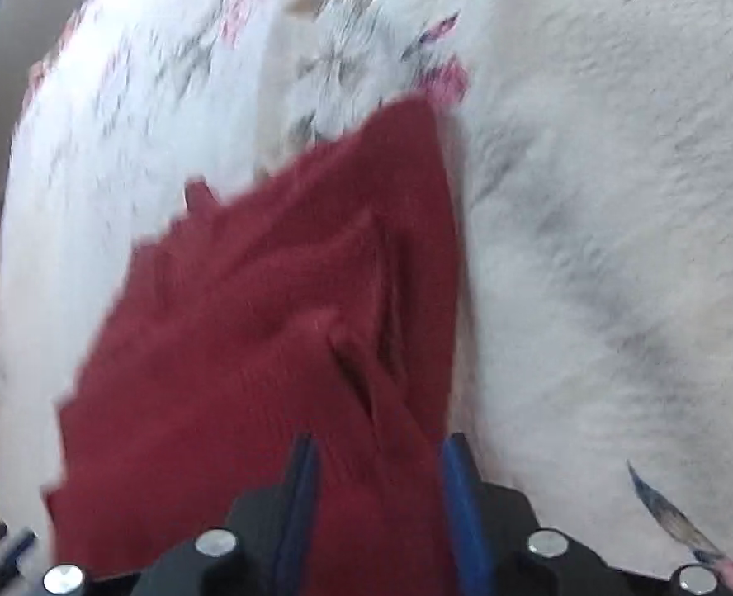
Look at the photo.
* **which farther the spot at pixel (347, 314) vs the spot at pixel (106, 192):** the spot at pixel (106, 192)
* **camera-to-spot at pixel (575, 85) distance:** 0.167 meters
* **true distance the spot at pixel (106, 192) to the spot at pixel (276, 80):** 0.351 meters
